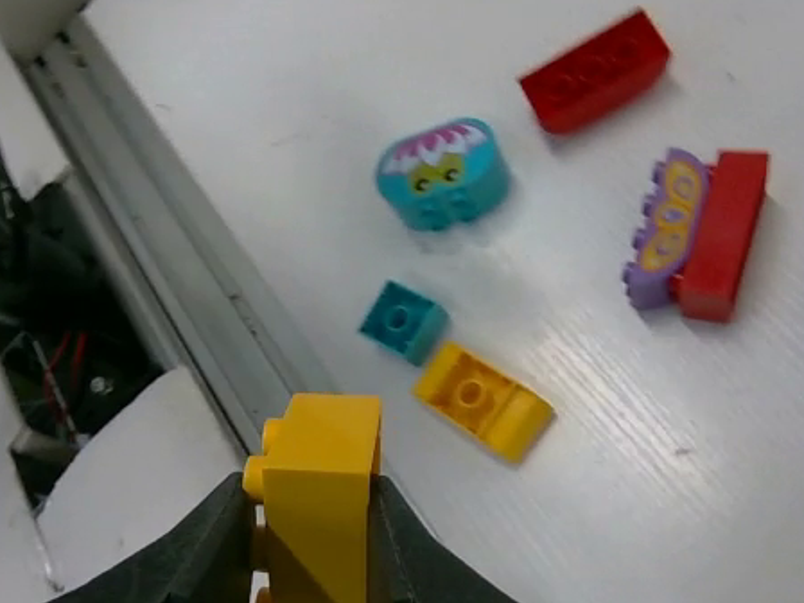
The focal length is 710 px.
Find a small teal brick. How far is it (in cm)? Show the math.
Position in the image: (406, 323)
Endpoints: (373, 303), (437, 340)
Size in the image = √((437 - 373)² + (340 - 303)²) = 74 px
Real size ≈ 3.7 cm
Depth = focal length × real size / size in the image = 710 × 3.7 / 74 = 35.5 cm
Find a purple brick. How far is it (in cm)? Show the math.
Position in the image: (682, 176)
Endpoints: (641, 308), (689, 152)
Size in the image = √((689 - 641)² + (308 - 152)²) = 163 px
Real size ≈ 6.7 cm
Depth = focal length × real size / size in the image = 710 × 6.7 / 163 = 29.2 cm
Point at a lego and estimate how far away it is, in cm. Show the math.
Position in the image: (585, 83)
Endpoints: (580, 45), (617, 109)
Size in the image = √((617 - 580)² + (109 - 45)²) = 74 px
Real size ≈ 3.5 cm
Depth = focal length × real size / size in the image = 710 × 3.5 / 74 = 33.6 cm
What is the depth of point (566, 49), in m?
0.365
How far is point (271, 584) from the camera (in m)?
0.140
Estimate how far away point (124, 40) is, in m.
0.536
